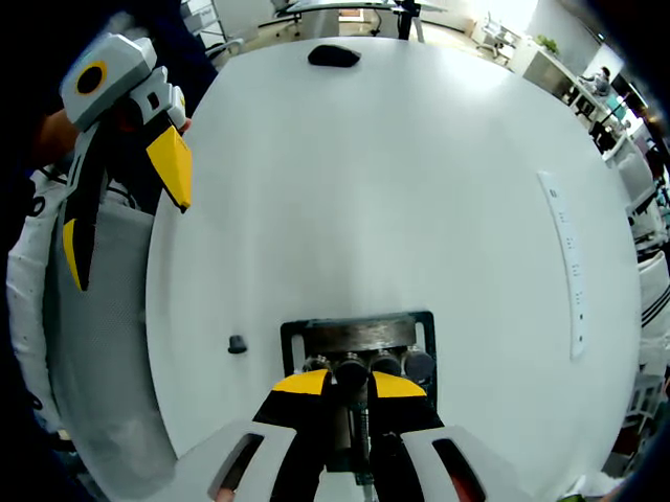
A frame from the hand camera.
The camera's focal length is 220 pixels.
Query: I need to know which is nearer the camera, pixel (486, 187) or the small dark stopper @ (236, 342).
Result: It looks like the small dark stopper @ (236, 342) is nearer.
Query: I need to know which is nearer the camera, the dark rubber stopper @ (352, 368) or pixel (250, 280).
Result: It looks like the dark rubber stopper @ (352, 368) is nearer.
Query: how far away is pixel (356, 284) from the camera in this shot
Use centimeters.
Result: 20.1 centimeters, roughly.
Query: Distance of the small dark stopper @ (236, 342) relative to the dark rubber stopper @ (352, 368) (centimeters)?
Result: Around 12.0 centimeters, point to point.
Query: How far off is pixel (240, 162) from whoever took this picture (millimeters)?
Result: It's about 231 millimeters away.
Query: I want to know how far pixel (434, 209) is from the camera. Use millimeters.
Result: It's 216 millimeters away.
